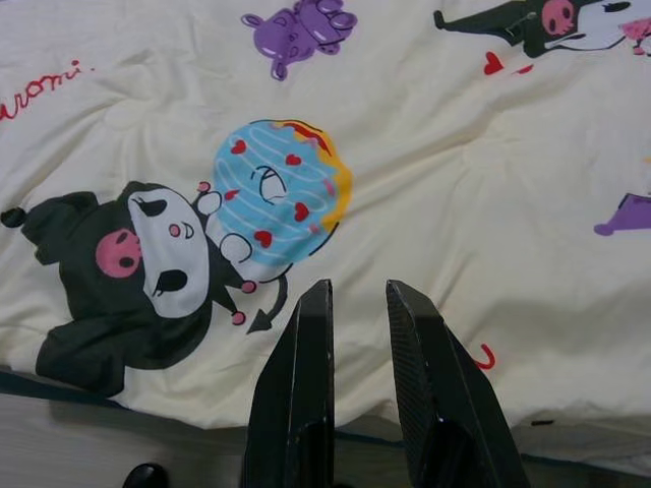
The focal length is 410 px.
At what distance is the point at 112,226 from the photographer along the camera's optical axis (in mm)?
340

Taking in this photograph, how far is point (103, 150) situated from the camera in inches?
14.48

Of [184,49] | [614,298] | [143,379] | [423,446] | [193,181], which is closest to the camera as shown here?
[423,446]

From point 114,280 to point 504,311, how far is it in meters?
0.29

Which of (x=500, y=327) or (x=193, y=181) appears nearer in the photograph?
(x=500, y=327)

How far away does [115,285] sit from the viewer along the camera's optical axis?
1.074 ft

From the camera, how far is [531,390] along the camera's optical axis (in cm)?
29.5

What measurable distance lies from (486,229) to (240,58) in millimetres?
285

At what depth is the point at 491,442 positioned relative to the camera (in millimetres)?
65

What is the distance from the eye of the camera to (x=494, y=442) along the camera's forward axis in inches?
2.57

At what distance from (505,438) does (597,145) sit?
345mm

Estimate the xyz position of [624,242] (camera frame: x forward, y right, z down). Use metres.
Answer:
(0.290, 0.206, -0.005)

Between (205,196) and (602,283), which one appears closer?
(602,283)

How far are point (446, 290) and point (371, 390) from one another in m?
0.09

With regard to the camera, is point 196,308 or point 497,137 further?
point 497,137

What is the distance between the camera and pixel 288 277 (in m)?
0.32

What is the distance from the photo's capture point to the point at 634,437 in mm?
298

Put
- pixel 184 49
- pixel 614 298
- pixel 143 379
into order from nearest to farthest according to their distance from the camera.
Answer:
pixel 614 298 → pixel 143 379 → pixel 184 49

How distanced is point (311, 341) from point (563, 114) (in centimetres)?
36.5

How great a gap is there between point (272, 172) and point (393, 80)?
0.15m

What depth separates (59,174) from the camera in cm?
35.8

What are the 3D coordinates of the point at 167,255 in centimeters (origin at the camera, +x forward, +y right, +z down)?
(32.8, -12.4, 0.6)

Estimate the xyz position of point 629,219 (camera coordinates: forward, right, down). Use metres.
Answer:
(0.298, 0.215, -0.022)
